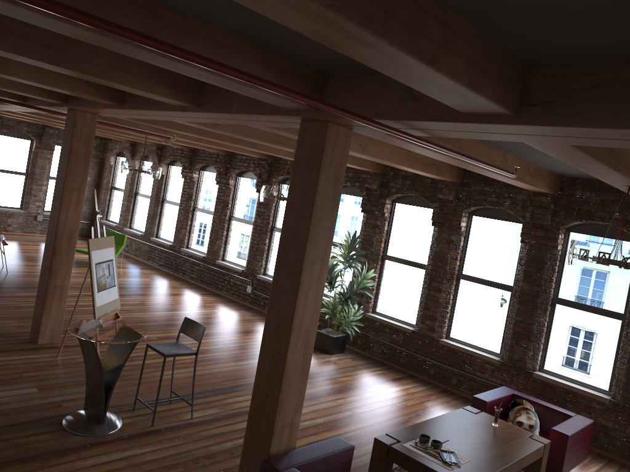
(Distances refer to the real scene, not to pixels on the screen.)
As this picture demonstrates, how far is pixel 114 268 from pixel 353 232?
453 cm

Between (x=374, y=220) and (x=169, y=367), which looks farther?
(x=374, y=220)

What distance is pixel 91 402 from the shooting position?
524 cm

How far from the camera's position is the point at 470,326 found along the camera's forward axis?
27.3 feet

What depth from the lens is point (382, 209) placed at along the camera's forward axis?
9.39 m

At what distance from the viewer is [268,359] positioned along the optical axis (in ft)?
13.6

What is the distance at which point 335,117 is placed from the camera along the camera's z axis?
376cm

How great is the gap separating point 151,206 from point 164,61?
39.7 ft

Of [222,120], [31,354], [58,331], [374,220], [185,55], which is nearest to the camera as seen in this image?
[185,55]

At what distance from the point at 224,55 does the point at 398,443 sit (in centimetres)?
351

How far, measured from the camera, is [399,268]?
9290mm

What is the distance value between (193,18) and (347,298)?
259 inches

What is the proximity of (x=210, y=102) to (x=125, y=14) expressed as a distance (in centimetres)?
201

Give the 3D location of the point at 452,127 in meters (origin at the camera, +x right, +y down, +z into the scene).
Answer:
(0.83, -0.51, 3.31)

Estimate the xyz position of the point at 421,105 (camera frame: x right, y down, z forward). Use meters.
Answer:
(0.64, -0.64, 3.29)

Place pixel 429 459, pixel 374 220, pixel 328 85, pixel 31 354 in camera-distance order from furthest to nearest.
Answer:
pixel 374 220, pixel 31 354, pixel 429 459, pixel 328 85

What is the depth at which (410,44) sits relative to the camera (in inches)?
83.0

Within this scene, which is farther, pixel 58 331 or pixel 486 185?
pixel 486 185

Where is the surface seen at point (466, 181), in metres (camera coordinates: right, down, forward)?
(2.32, -0.45, 8.38)

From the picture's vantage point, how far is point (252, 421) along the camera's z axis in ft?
13.7

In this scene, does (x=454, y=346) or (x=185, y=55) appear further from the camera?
(x=454, y=346)

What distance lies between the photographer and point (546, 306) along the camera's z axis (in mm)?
7481

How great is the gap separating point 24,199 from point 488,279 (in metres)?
13.1
